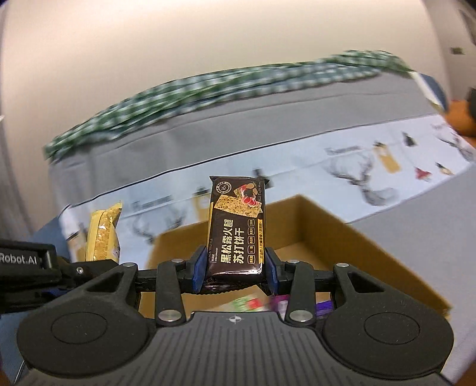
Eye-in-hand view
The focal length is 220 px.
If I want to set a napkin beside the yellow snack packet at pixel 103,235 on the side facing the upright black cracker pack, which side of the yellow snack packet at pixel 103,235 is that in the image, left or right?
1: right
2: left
1
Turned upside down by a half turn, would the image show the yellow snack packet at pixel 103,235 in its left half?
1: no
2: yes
1
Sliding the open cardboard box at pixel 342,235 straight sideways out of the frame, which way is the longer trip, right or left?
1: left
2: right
1
